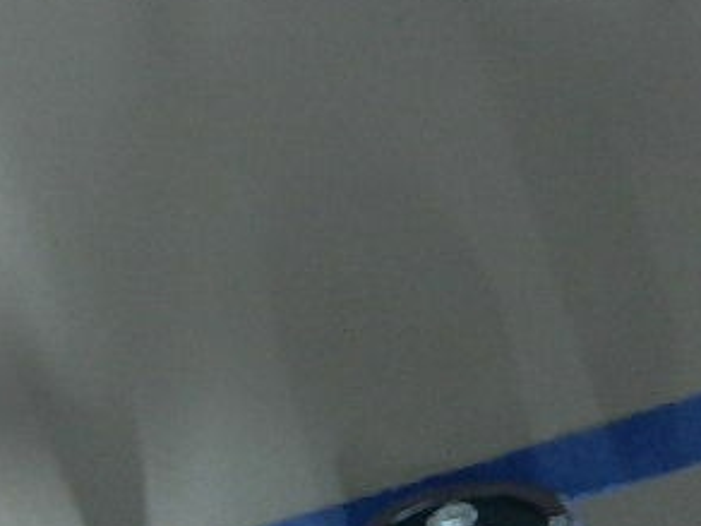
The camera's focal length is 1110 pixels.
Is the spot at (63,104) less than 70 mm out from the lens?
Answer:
no
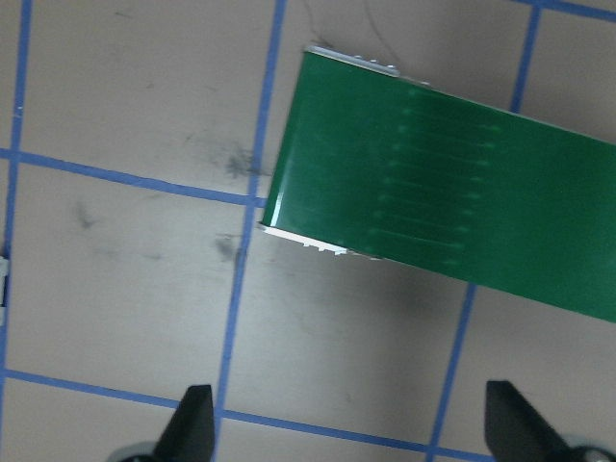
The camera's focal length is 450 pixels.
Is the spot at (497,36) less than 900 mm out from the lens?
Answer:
yes
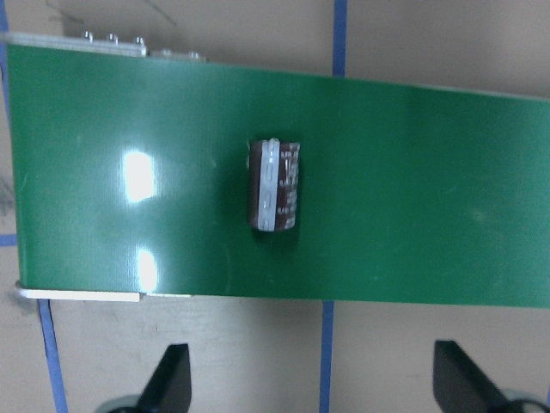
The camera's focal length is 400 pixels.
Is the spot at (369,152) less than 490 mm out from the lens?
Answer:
yes
